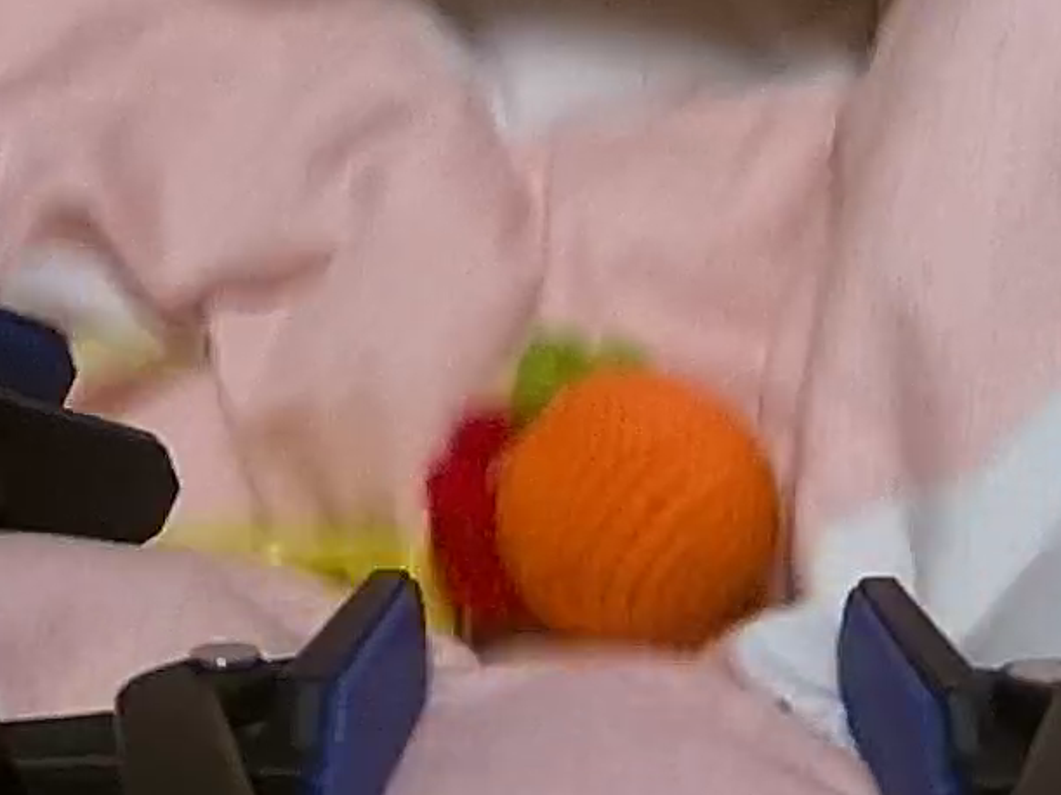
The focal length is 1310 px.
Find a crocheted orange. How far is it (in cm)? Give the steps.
Pixel: (641, 509)
Opposite edges: (494, 508), (782, 508)
Size in the image = 782 - 494 = 288 px
Actual size ≈ 4.2 cm
Depth = focal length × actual size / size in the image = 1310 × 4.2 / 288 = 19.1 cm
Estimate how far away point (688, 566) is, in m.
0.181
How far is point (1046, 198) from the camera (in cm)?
19.6
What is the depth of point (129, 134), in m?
0.275
